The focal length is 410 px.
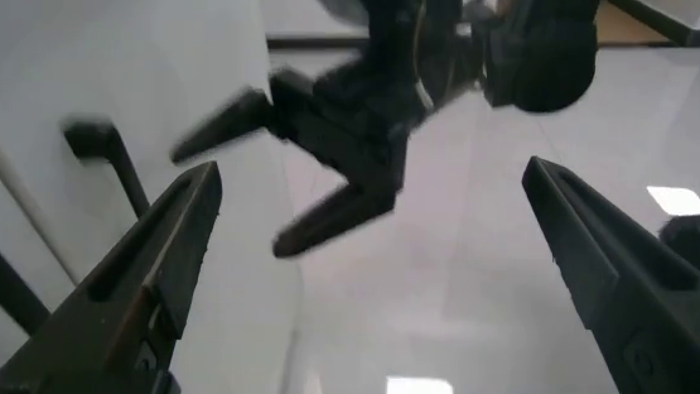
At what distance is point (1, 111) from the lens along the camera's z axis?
0.626 ft

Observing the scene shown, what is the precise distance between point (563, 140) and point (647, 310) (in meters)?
1.438

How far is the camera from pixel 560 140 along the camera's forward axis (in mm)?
1345

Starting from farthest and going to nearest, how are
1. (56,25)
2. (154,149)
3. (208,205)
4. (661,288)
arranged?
(154,149), (56,25), (208,205), (661,288)

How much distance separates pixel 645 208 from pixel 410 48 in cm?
112.9

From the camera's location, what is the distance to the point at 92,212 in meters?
0.249

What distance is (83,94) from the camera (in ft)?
0.794

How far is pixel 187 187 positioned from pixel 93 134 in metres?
0.145

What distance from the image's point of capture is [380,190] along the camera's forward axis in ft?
0.788

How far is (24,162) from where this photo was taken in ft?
0.664

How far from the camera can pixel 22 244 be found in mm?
203

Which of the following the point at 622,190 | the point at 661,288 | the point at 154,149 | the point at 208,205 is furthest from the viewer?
the point at 622,190

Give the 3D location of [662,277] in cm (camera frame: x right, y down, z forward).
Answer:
(5.8, 1.5, 7.7)

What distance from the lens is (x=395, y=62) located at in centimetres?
23.4

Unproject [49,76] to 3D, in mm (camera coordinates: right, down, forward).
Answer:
(-162, -65, 217)

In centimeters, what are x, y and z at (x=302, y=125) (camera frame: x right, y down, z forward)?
(-3.0, -4.5, 25.8)

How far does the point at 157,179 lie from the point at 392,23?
216 millimetres

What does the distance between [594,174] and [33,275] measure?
131.7 centimetres

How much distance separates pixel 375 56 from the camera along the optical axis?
0.238 metres

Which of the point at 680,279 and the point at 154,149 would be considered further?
the point at 154,149

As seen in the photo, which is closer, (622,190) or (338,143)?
(338,143)

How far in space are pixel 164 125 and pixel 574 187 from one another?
0.311 metres

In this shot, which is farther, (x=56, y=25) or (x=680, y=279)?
(x=56, y=25)
